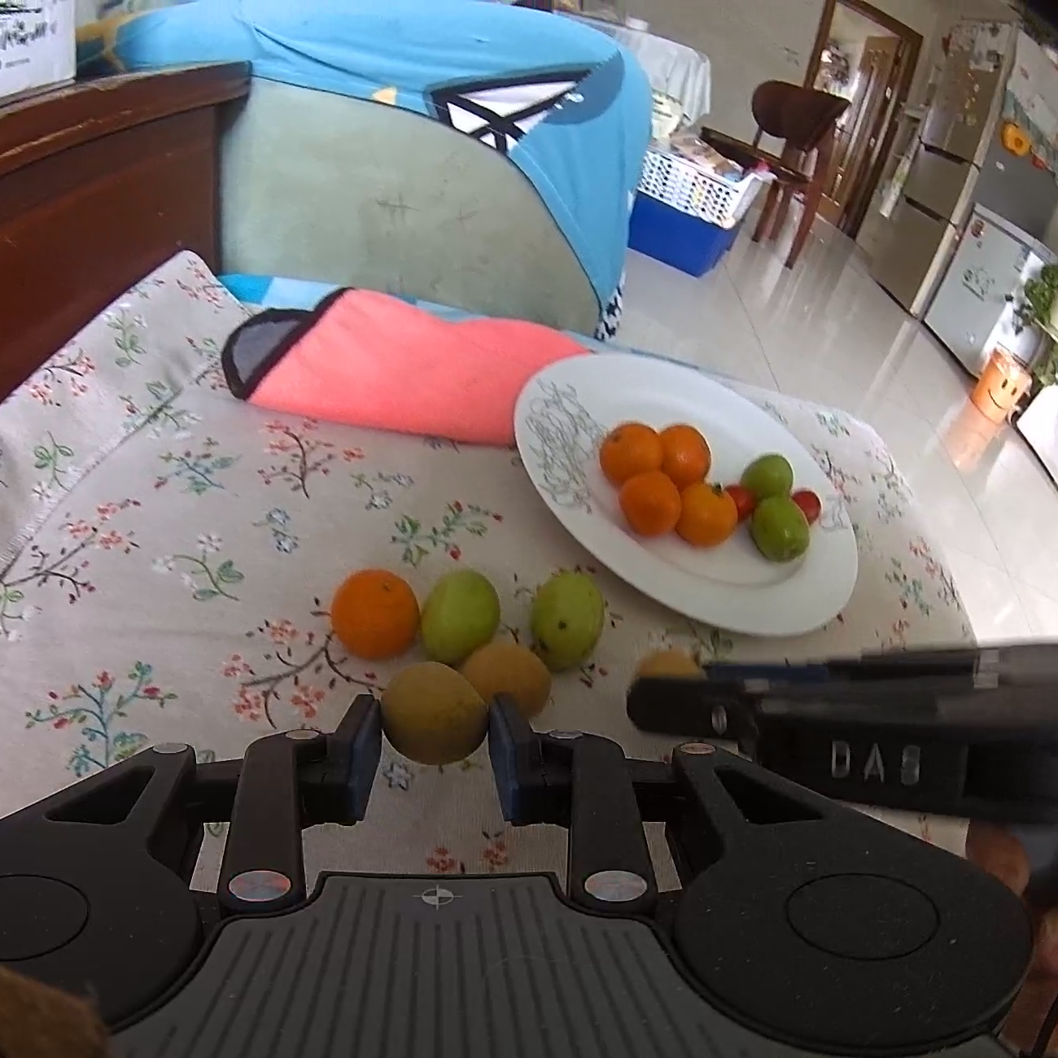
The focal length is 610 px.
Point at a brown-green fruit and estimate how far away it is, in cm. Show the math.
Position in the image: (431, 710)
Endpoints: (394, 677), (470, 754)
Apparent size = √((470 − 394)² + (754 − 677)²) = 108 px
Actual size ≈ 2.7 cm
Distance = focal length × actual size / apparent size = 610 × 2.7 / 108 = 15.2 cm
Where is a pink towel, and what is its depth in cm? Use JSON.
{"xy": [364, 358], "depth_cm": 30.5}
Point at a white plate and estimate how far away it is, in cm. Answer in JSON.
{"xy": [725, 585], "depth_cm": 25.7}
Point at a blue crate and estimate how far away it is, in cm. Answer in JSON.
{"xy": [662, 233], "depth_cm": 152.1}
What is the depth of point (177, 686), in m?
0.197
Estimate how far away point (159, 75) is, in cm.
23.7
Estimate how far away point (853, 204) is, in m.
3.045
